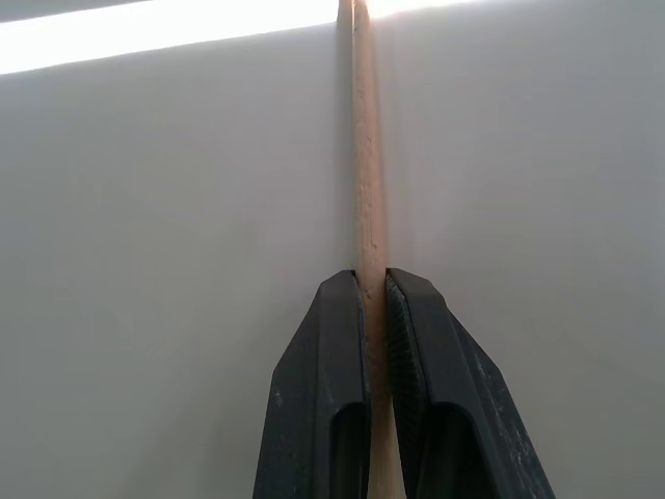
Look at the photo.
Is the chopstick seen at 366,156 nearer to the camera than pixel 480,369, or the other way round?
pixel 480,369
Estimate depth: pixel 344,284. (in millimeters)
80 mm
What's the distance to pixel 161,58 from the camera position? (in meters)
0.145 m
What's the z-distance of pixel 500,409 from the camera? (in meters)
0.061 m
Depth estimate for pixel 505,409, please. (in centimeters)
6.1 cm
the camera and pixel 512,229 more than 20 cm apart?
no
